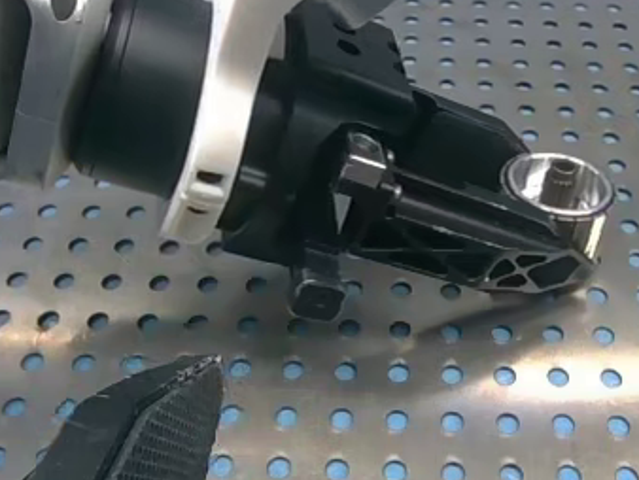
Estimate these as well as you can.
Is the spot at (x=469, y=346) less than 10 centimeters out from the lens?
no
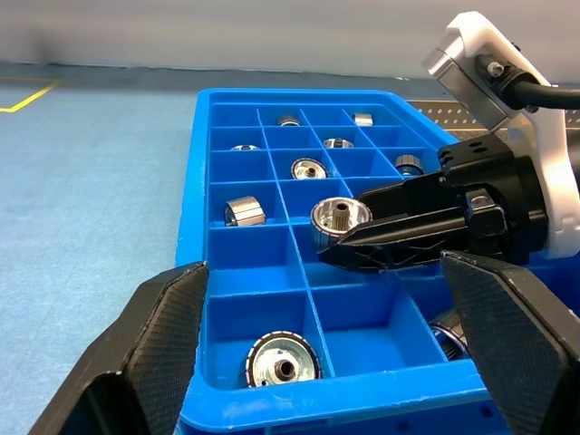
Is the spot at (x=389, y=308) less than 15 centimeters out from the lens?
no
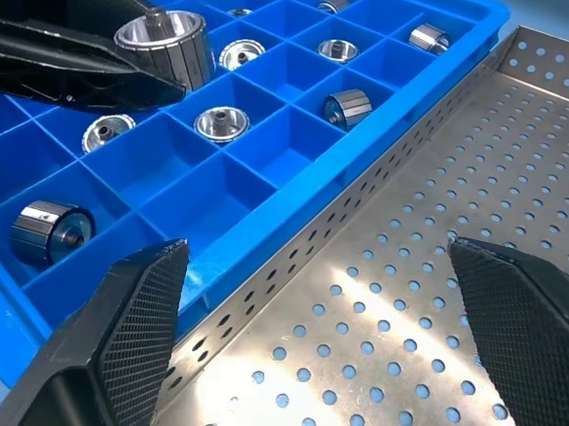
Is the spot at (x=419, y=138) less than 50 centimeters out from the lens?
yes
